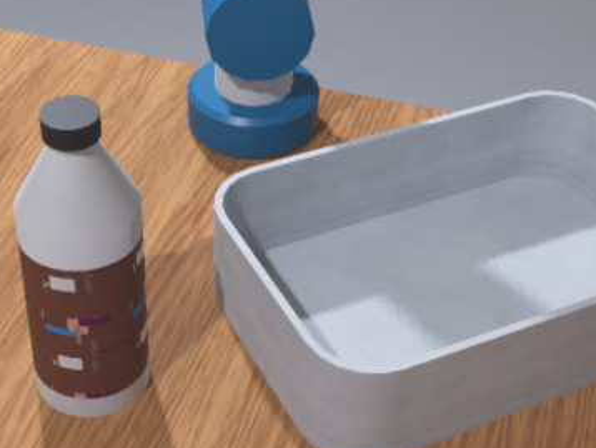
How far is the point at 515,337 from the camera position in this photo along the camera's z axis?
25.95 inches

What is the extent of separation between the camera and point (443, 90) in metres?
2.632

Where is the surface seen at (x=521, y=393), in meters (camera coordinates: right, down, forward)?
(0.124, 0.095, 0.696)

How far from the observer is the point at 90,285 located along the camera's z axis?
624 mm

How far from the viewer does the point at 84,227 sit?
60.4 cm

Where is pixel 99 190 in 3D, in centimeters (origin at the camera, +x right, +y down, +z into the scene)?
(-9.9, -1.6, 60.5)

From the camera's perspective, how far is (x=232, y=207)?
0.755 metres

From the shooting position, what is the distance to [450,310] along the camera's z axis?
763 millimetres

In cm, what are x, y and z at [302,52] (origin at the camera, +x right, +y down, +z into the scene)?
(0.3, -11.6, 83.2)

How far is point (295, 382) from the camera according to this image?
0.672 meters

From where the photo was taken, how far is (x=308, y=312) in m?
0.756

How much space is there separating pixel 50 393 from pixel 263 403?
4.75 inches

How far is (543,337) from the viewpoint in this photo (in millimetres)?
672
